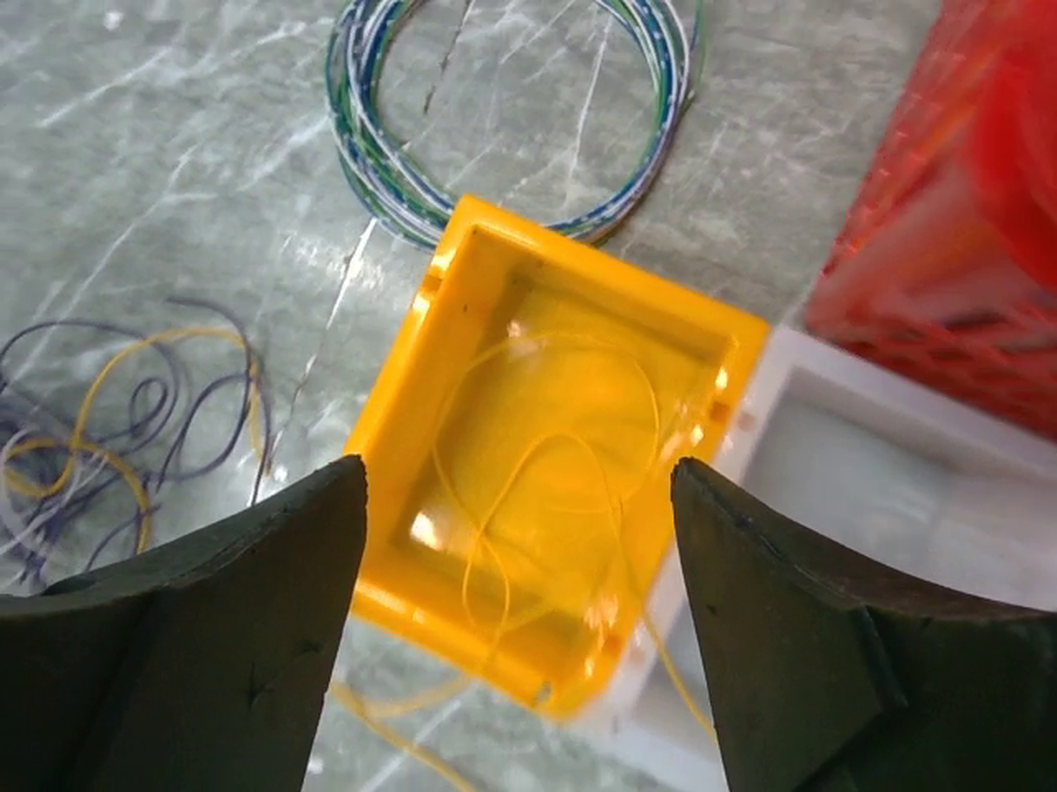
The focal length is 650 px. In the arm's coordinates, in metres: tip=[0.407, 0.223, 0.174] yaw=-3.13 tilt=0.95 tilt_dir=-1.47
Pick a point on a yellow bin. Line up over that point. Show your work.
Yellow bin: pixel (552, 375)
Going straight down, the gripper lands at: (574, 456)
Offset right in the picture ≈ -0.010 m
Offset up in the picture ≈ 0.037 m
Picture right, in the arm's axes = (cos(yaw), sin(yaw)) = (cos(-3.13), sin(-3.13)) = (-1.000, -0.012)
Picture up, in the arm's axes = (-sin(yaw), cos(yaw)) = (0.012, -1.000)
Move = offset right × picture right + offset up × picture up = -0.010 × (-1.000, -0.012) + 0.037 × (0.012, -1.000) = (0.010, -0.037) m
Goal = tip + move = (0.407, 0.223) + (0.010, -0.037) = (0.417, 0.186) m
Distance to move = √(0.010² + (-0.037)²) = 0.038 m
Lined up already (within 0.02 m)? 0.038 ≥ 0.02, so no
